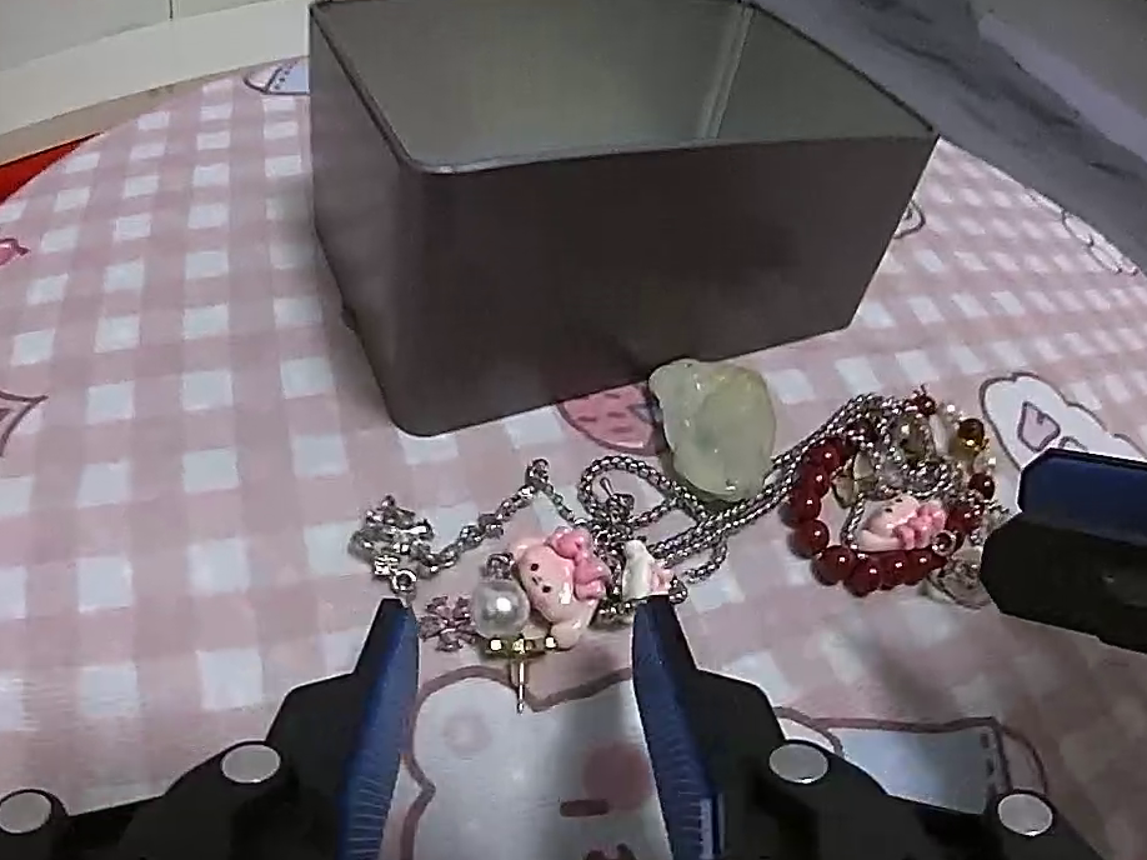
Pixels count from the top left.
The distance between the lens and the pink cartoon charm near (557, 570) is 0.14 m.
